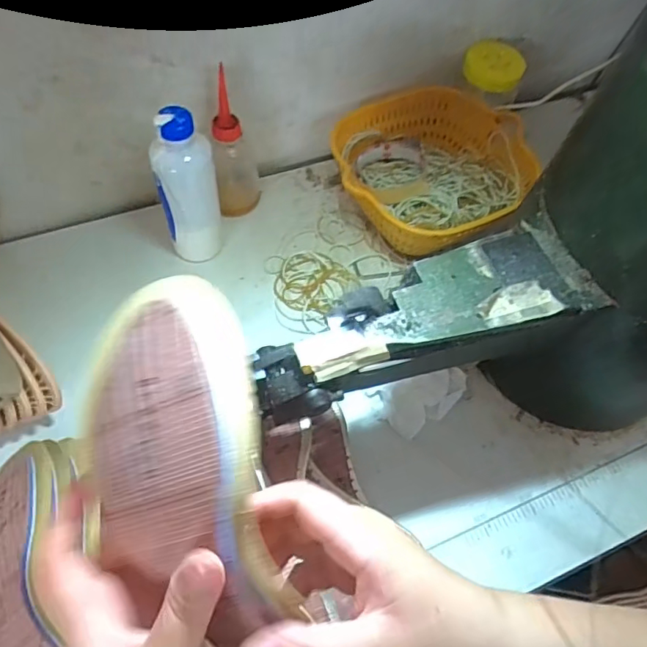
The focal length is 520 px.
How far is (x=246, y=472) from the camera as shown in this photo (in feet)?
0.762

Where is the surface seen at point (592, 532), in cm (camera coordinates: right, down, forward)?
(24.0, 18.7, 46.5)

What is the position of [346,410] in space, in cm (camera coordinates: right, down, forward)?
(2.3, 8.6, 51.9)

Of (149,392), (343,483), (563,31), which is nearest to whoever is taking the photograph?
(149,392)

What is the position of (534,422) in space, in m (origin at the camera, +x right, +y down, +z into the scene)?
(0.209, 0.098, 0.517)

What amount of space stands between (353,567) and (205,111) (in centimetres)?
46.2

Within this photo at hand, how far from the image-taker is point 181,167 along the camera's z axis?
476 mm

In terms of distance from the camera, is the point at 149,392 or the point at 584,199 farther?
the point at 584,199

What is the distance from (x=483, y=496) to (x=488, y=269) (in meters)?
0.227

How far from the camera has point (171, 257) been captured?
1.927 feet

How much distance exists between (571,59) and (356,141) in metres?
0.312

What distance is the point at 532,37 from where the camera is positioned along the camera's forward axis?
652 mm

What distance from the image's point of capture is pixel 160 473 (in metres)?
0.239

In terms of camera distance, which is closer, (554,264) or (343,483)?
(554,264)

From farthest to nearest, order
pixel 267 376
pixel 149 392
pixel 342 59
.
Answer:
pixel 342 59 → pixel 267 376 → pixel 149 392

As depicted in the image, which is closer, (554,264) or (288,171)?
(554,264)

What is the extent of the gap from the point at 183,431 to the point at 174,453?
0.038 feet

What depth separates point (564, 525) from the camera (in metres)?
0.469

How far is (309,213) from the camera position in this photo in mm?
620

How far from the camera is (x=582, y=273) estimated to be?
37.6 cm

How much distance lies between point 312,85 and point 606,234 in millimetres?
377

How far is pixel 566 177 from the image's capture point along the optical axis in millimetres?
383

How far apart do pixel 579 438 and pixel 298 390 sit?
0.327 m
